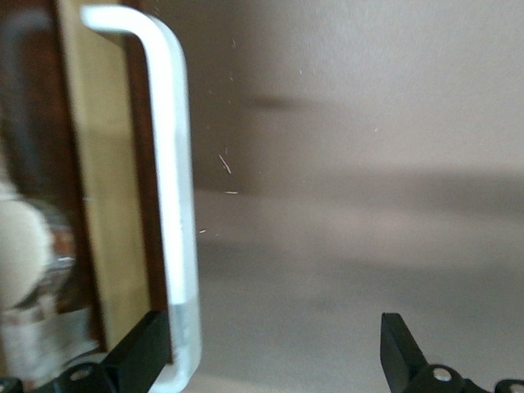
Please find the distance between the white handle and the gripper's fingertips.
A) 784 mm B) 119 mm C) 418 mm D) 223 mm
B
